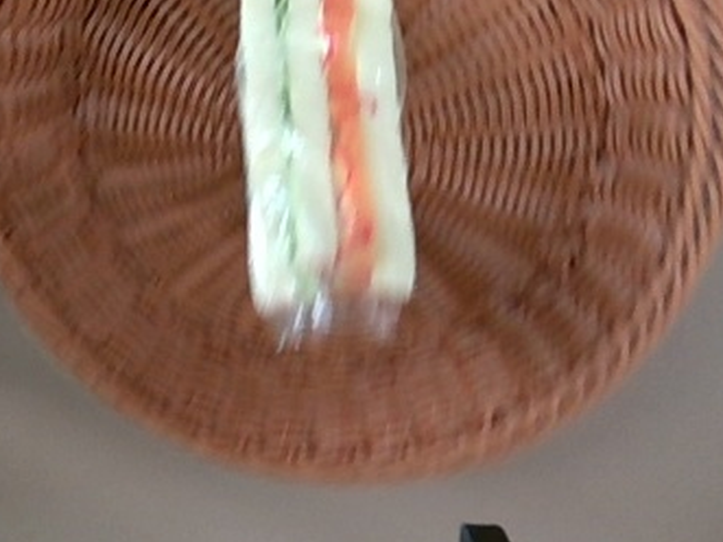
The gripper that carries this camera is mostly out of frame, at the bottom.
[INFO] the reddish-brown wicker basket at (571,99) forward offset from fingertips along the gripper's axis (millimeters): 191
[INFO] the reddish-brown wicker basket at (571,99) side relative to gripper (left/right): right
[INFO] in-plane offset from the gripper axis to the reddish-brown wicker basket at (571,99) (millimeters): 130 to the right, 88 up
